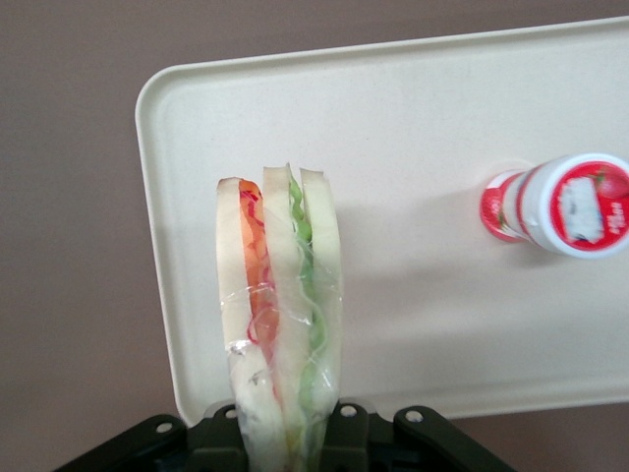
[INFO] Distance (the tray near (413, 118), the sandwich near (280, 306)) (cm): 19.9
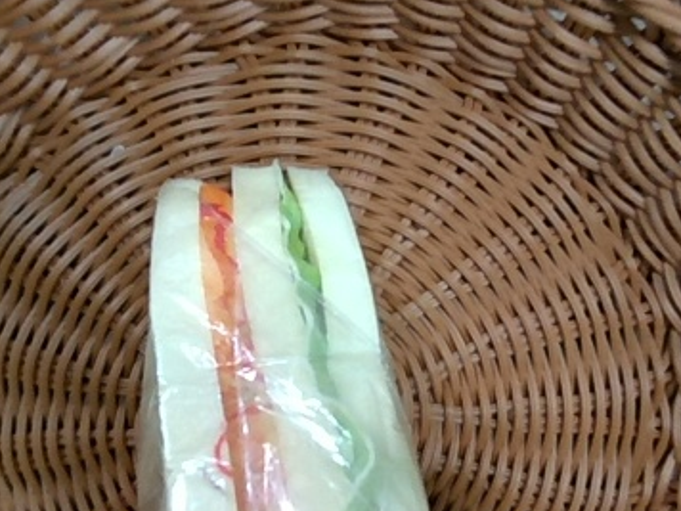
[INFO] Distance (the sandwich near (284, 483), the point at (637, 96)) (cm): 13.3
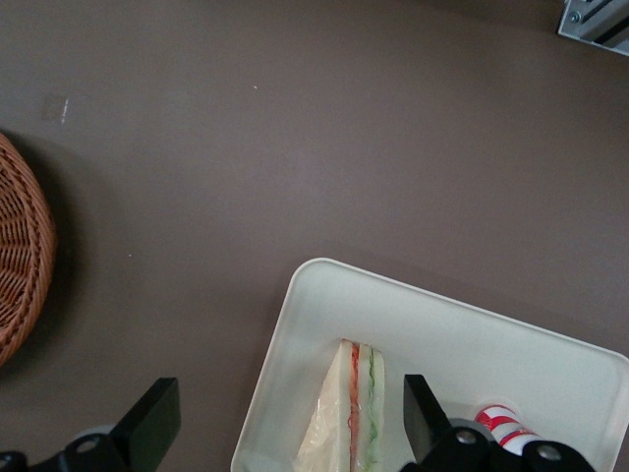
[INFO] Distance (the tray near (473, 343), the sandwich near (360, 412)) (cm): 14.2
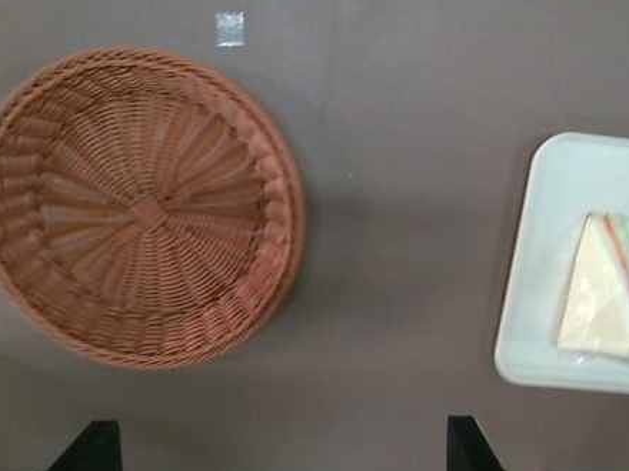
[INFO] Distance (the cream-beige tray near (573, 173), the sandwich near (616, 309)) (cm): 13.6
